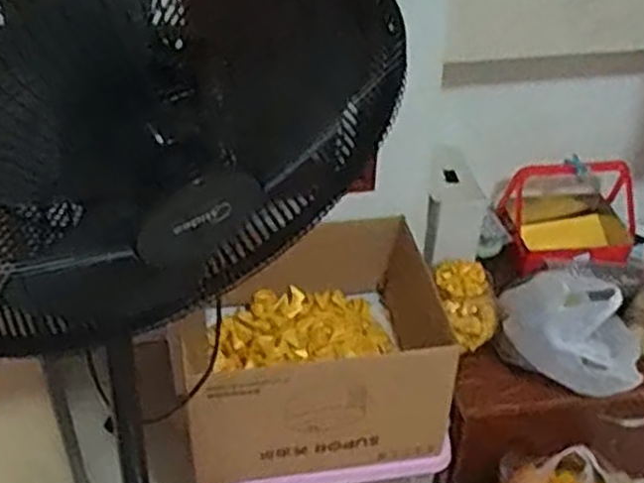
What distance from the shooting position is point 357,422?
47.28 inches

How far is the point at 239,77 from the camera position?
65.8 centimetres

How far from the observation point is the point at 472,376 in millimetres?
1373

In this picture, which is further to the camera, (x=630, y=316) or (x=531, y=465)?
(x=630, y=316)

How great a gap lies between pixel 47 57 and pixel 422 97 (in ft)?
3.033

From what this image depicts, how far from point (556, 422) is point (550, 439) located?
0.040m

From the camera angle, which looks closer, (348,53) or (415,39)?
(348,53)

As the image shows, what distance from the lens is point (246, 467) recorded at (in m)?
1.228

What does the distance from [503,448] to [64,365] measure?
2.507ft

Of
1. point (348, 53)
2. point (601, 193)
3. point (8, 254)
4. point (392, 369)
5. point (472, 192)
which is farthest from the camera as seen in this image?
point (601, 193)

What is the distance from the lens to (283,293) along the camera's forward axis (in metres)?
1.402

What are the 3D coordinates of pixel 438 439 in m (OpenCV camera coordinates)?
(0.185, 0.316, 1.260)

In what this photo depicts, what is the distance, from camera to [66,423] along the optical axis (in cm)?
125.0

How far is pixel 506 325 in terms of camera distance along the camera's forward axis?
4.521ft

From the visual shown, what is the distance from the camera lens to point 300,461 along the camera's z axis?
1234 millimetres

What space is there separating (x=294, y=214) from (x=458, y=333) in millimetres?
646

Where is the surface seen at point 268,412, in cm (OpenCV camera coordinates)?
(-7.9, 24.9, 113.9)

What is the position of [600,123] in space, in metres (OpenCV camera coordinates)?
(0.534, -0.228, 1.476)

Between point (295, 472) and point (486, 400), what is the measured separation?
0.354m

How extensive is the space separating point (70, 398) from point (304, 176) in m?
0.663

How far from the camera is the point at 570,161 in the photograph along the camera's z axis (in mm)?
1511

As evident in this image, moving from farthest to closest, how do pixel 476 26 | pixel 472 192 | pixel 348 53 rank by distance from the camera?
pixel 472 192
pixel 476 26
pixel 348 53
